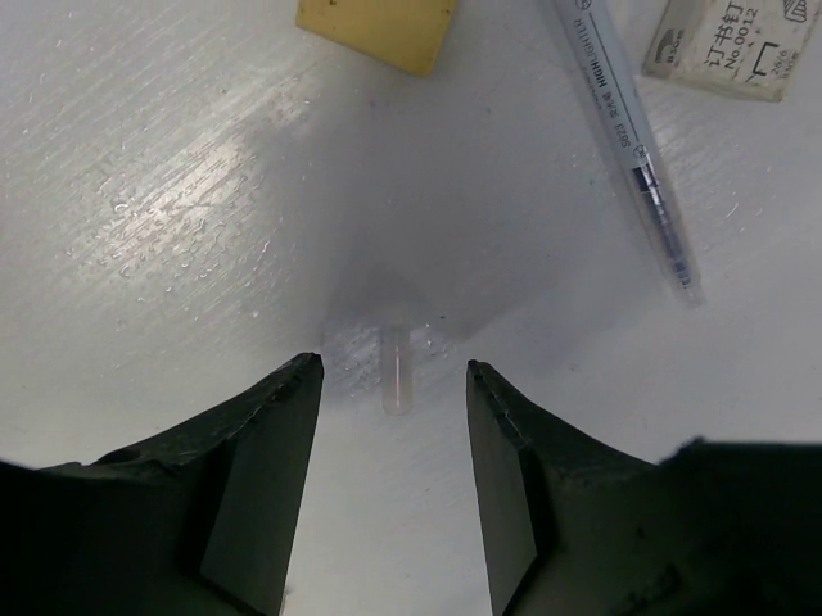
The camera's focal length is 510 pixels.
claw tip to the dark pen at (x=629, y=143) distance ... 0.091 metres
forward reach from the gripper tips to the tan eraser at (x=375, y=26) ... 0.038 metres
the white staple box at (x=732, y=44) lateral offset from jaws ... 0.081 metres right
TCP approach offset of the white staple box at (x=732, y=44) ... 0.042 metres
